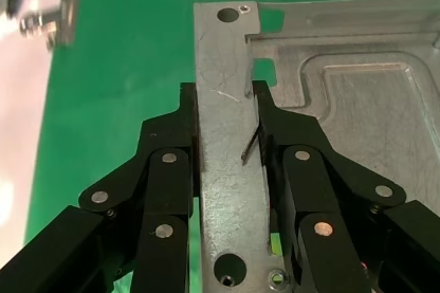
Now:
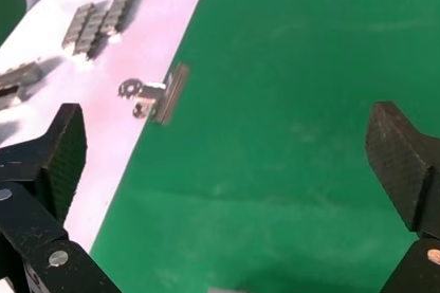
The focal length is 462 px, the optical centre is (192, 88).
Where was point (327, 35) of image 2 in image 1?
out of view
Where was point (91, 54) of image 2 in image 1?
[12, 12]
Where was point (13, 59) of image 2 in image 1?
out of view
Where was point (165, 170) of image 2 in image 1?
[79, 86]
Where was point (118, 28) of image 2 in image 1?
out of view
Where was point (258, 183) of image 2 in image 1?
[163, 62]
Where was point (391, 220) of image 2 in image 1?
hidden
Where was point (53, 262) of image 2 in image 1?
on the gripper
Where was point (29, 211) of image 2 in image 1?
on the gripper
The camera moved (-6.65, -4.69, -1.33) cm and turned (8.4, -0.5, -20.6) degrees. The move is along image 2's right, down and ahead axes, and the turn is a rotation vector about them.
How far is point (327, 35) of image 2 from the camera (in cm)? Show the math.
Match in image 1: out of view, so can't triangulate
Depth by eye ≈ 42.0 cm
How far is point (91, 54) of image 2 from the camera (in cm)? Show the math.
Match in image 1: (12, 12)
Lens distortion: small
Corrected for the turn = (12, 12) rotated by (-8.4, 0.5, 20.6) degrees = (46, 23)
Shift in x = 46 - 91 = -45 px
Pixels from centre = 46 - 192 = -146 px
Depth = (focal length · move right - pixels from centre · move ahead) / shift = (462 · (-6.65) - (-146) · (-1.33)) / (-45) = (-3072.3 - 194.18) / (-45) = -3266.48 / (-45) = 72.6 cm
